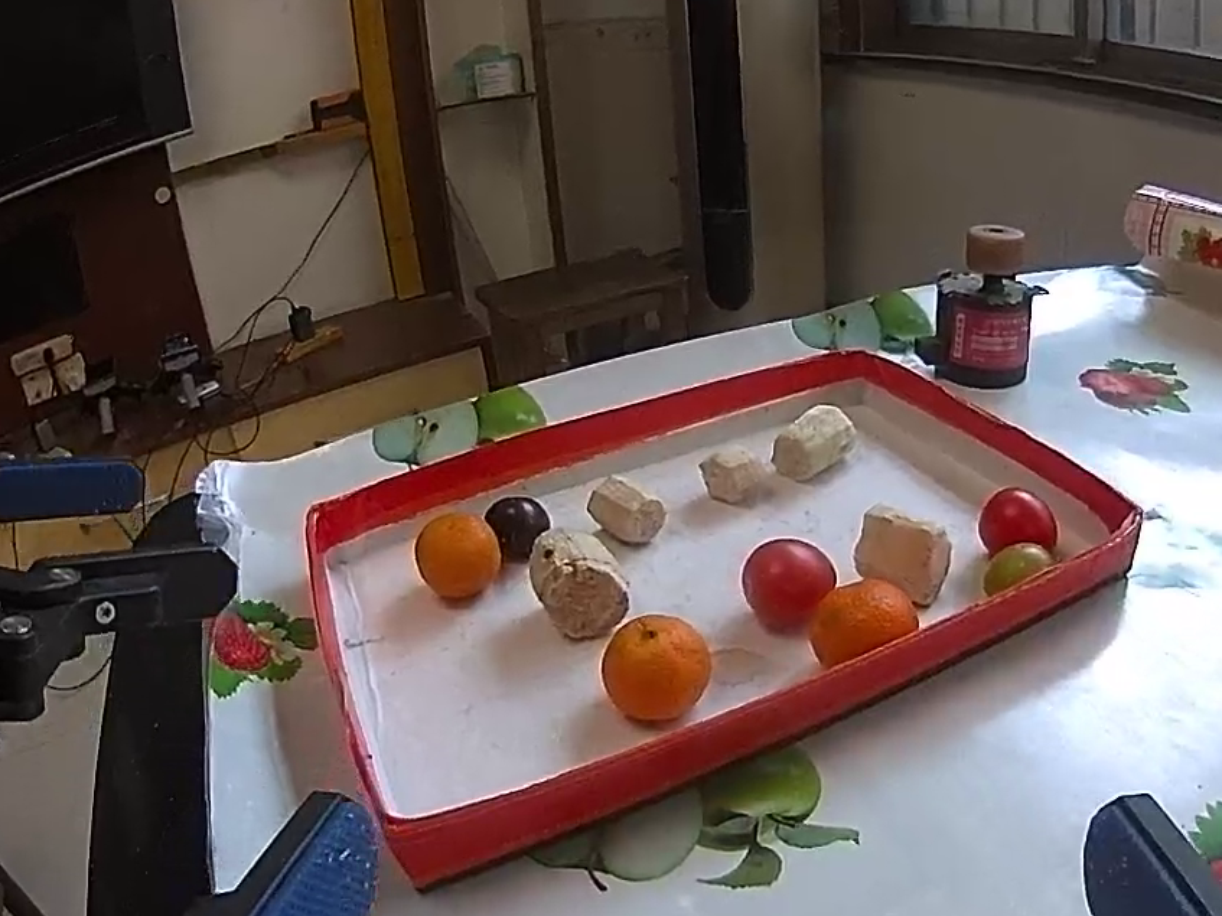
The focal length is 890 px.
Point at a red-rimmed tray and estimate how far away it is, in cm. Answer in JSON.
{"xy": [489, 742], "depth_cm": 28.6}
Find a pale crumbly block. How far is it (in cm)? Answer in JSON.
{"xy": [899, 547], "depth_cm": 32.8}
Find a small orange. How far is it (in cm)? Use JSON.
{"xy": [458, 553], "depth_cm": 33.8}
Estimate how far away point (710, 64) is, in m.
1.834
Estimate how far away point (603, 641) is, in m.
0.328
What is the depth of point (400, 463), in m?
0.442
